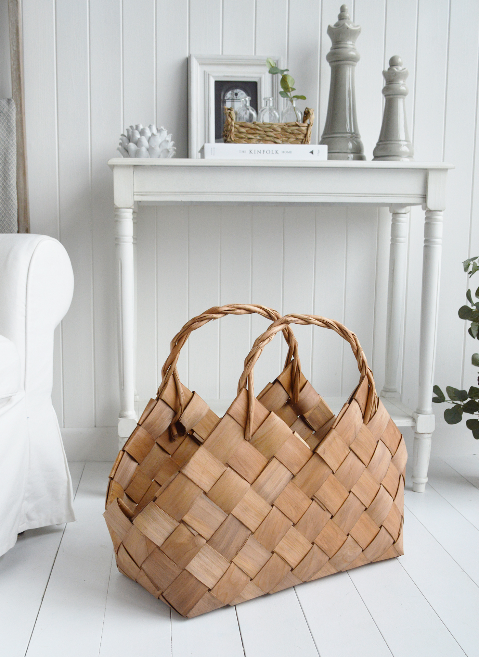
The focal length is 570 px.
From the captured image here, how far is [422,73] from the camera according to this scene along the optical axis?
4.97 feet

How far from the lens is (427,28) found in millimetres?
1506

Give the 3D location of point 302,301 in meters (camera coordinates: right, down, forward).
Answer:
(0.17, -0.07, 1.57)

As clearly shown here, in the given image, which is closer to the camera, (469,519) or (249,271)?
(469,519)

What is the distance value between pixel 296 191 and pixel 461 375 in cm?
77

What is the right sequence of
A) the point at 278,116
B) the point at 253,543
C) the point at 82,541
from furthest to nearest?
the point at 278,116, the point at 82,541, the point at 253,543

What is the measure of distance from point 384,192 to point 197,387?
712 millimetres

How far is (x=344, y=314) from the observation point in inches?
62.6

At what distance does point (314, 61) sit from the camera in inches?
58.6

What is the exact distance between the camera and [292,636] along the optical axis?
806 mm

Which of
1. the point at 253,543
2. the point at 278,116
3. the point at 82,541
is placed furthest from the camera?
the point at 278,116

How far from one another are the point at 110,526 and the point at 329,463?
0.35m

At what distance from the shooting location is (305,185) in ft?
4.03

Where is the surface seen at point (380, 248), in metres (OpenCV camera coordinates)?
(0.39, -0.22, 1.58)

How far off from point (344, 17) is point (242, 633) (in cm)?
132

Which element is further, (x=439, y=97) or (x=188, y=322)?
(x=439, y=97)

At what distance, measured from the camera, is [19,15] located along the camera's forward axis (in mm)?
1388

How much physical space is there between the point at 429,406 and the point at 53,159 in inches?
43.9

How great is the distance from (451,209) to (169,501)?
1164 millimetres

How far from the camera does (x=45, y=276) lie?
1054 millimetres

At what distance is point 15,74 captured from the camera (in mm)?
1396

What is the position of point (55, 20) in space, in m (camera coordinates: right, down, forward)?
(-0.46, -0.76, 1.42)
